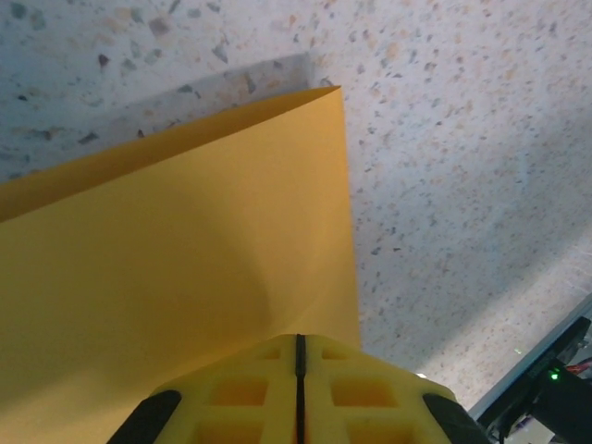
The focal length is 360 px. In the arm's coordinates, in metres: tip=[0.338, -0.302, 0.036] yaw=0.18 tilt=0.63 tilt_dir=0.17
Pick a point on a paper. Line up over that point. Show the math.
Paper: at (141, 275)
Where the gripper would land: (274, 325)
Gap right in the image ~ -0.032 m
Gap up in the image ~ 0.032 m
Image right, in the arm's axes = (cos(yaw), sin(yaw)) = (cos(0.18), sin(0.18)) = (0.984, 0.179)
Image up, in the arm's axes = (-sin(yaw), cos(yaw)) = (-0.179, 0.984)
Move = gap right * image right + gap up * image up = -0.032 * (0.984, 0.179) + 0.032 * (-0.179, 0.984) = (-0.037, 0.026) m
Goal = tip + move = (0.338, -0.302) + (-0.037, 0.026) = (0.301, -0.276) m
Distance to move = sqrt((-0.037)**2 + 0.026**2) = 0.045 m
Lined up before the move (within 0.02 m)? 0.045 >= 0.02, so no
